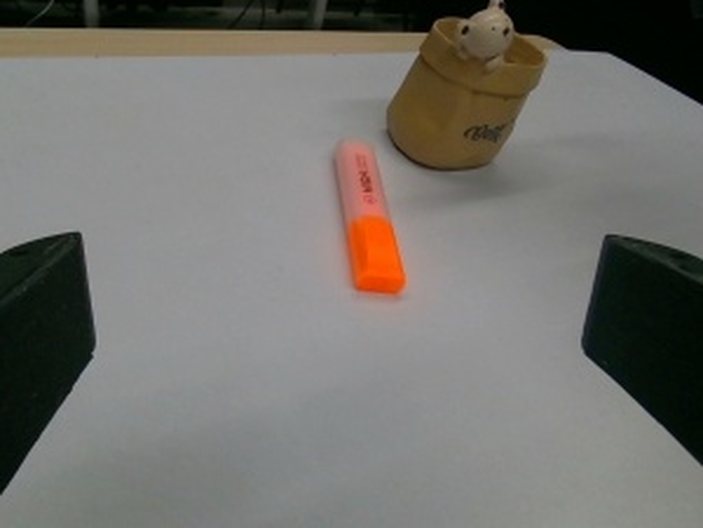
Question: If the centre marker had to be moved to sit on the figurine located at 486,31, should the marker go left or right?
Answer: Right.

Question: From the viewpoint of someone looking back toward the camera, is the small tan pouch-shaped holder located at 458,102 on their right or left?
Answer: Left.

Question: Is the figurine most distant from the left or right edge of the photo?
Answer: Left.

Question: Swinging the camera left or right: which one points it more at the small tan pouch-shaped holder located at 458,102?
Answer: Right.

